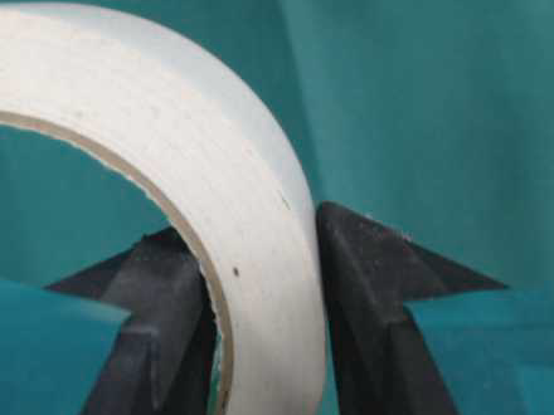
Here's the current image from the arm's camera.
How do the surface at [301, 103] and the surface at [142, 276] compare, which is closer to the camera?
surface at [142, 276]
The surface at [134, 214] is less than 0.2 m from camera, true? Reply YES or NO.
NO
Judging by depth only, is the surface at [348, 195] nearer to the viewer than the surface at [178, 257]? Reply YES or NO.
NO
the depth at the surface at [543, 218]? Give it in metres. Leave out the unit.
0.346
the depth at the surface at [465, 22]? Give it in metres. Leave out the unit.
0.335
